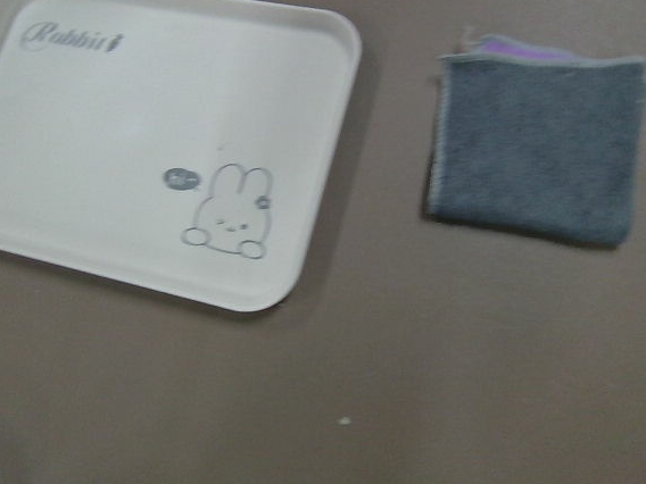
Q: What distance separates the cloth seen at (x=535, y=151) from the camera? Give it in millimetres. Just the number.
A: 338
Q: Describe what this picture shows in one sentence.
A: A white tray with a line-drawn rabbit on it and a folded dark grey cloth lie on a plain brownish surface.
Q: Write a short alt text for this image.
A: A white rabbit-themed tray and a folded grey cloth on a brownish tabletop.
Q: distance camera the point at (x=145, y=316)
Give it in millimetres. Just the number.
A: 355
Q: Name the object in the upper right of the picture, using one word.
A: Cloth
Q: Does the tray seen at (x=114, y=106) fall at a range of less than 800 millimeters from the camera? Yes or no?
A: Yes
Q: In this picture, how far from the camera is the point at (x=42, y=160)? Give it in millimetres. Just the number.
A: 389
